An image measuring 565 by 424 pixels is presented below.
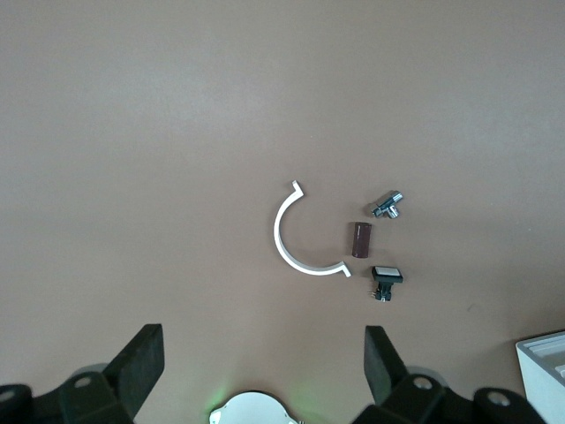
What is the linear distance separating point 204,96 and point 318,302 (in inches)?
17.00

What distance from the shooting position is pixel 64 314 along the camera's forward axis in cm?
69.2

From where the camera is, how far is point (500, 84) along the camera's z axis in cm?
56.7

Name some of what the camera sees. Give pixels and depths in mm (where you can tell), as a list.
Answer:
- white half ring (288, 257)
- brown block (363, 240): 608 mm

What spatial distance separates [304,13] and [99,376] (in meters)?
0.60

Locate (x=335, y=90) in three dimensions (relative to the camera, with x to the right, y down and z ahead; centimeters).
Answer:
(8.6, -21.4, 58.2)

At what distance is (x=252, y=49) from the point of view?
0.58 metres

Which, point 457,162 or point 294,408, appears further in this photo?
point 294,408

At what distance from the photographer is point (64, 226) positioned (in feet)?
2.15

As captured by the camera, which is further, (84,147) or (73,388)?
(84,147)

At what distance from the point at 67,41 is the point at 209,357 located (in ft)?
2.10

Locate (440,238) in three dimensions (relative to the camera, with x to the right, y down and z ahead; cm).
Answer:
(28.3, 4.2, 62.4)

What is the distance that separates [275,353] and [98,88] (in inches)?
23.52

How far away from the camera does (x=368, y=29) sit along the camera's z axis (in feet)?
1.84

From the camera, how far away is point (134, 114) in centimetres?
60.7

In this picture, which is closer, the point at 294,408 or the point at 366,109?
the point at 366,109

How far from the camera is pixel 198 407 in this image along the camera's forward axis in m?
0.72

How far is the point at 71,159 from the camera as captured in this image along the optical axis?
2.061 feet
